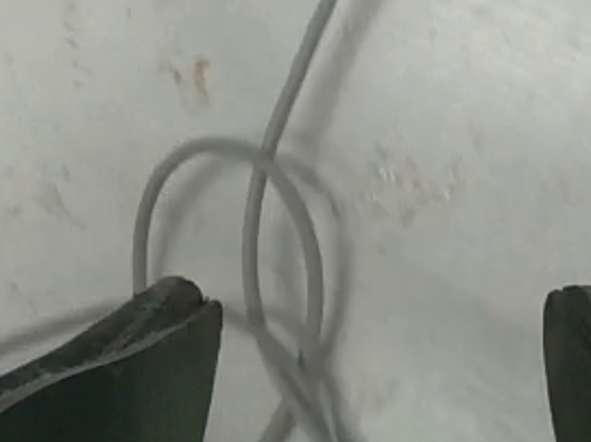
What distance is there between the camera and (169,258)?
0.272 m

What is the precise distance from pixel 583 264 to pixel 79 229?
0.488 ft

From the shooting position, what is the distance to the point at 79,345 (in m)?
0.118

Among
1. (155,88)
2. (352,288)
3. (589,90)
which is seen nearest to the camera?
(589,90)

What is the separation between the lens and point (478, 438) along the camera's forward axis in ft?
0.751

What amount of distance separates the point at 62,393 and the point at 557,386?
0.251ft

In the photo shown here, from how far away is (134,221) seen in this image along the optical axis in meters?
0.278

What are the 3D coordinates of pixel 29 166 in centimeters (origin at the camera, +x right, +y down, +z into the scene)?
(-8.0, -1.7, 29.6)

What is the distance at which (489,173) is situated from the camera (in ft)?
0.740

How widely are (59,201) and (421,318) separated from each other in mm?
119

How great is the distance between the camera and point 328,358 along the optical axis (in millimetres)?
248

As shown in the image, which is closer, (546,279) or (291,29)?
(546,279)

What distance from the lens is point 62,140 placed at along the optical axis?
29.0 centimetres

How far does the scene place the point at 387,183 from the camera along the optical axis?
239 millimetres

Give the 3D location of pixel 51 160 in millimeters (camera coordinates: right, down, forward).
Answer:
(-72, -19, 292)

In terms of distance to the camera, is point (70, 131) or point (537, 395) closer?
point (537, 395)

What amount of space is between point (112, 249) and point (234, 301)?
1.71 inches

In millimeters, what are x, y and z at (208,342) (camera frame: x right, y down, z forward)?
(-14, 20, 157)

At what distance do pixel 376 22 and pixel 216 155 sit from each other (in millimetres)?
58

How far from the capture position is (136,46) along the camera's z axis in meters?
0.276

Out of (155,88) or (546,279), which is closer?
(546,279)

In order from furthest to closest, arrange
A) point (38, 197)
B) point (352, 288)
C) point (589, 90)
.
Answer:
point (38, 197) → point (352, 288) → point (589, 90)

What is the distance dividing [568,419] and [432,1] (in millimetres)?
129
